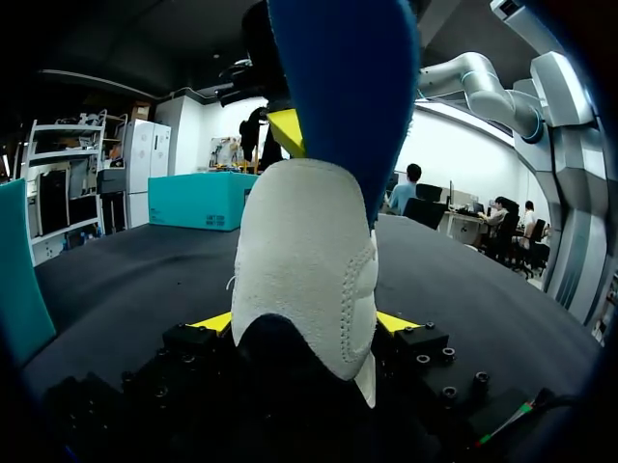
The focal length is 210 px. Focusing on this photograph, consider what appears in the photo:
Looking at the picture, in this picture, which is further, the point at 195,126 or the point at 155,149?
the point at 195,126

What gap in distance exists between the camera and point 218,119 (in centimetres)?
311.1

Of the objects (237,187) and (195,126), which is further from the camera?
(195,126)

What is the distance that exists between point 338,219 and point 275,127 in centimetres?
8.1

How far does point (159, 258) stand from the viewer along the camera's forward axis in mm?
261

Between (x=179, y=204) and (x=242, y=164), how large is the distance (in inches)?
109.27

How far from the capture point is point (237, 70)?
12.5 centimetres

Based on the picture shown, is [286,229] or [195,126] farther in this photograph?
[195,126]

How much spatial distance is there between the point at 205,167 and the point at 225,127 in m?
0.826

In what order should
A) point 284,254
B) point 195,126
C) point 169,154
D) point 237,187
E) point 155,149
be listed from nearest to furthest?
1. point 284,254
2. point 237,187
3. point 155,149
4. point 169,154
5. point 195,126

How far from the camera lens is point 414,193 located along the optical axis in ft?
6.387

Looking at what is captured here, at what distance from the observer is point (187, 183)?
1.426ft

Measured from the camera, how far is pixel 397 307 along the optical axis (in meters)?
0.192

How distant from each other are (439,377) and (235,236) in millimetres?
429

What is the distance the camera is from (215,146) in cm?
318.6

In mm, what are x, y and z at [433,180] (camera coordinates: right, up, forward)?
(2128, 941, 2889)

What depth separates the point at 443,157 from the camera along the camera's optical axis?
277.3 cm

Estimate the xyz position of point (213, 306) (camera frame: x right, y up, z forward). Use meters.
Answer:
(-0.090, -0.067, 0.174)

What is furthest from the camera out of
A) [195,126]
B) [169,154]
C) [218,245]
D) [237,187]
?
[195,126]

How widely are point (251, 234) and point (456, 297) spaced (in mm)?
262

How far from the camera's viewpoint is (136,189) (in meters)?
2.084

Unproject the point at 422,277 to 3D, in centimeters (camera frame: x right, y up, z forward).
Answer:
(17.1, -6.1, 26.5)
